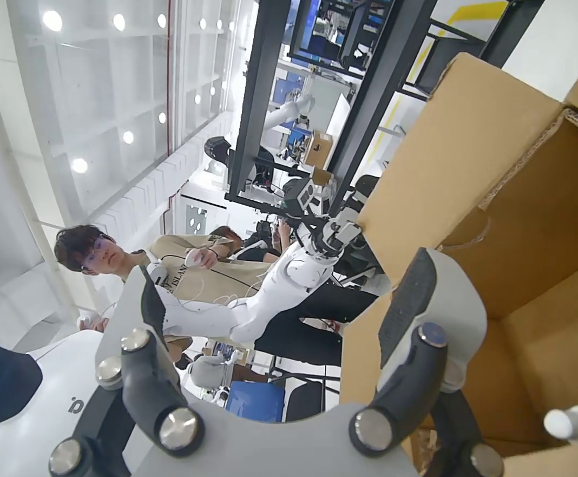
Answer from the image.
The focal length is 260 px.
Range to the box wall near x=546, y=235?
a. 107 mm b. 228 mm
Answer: b
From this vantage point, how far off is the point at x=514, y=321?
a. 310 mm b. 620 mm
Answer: a
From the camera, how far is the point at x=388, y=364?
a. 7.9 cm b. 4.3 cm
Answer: a
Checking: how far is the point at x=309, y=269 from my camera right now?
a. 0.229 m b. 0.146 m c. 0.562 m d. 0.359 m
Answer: c
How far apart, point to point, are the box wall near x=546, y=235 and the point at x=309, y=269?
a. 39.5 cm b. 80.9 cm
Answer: a
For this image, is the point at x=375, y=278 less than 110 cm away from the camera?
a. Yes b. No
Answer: b
